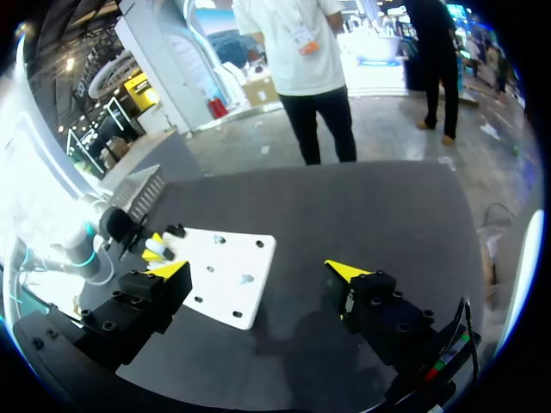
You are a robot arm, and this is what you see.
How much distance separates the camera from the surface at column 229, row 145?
Around 238.5 centimeters.
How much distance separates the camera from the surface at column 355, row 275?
Around 8.1 centimeters.
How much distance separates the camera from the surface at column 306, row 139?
Around 102.8 centimeters.
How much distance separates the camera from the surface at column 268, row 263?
Around 27.2 centimeters.
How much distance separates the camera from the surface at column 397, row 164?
Around 29.1 centimeters.
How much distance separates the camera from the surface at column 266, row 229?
Around 32.5 centimeters.
